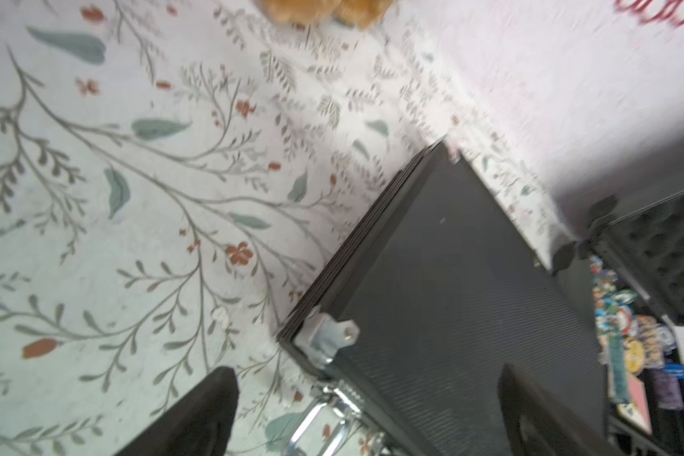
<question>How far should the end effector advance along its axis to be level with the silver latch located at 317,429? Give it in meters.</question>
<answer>0.042 meters in the pointing direction.</answer>
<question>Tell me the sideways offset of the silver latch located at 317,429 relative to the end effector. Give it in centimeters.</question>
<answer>Roughly 3.7 centimeters left.</answer>
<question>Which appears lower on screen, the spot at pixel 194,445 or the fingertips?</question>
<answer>The spot at pixel 194,445 is lower in the photo.</answer>
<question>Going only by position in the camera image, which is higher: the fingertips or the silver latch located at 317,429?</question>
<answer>In the camera image, the fingertips appear higher than the silver latch located at 317,429.</answer>
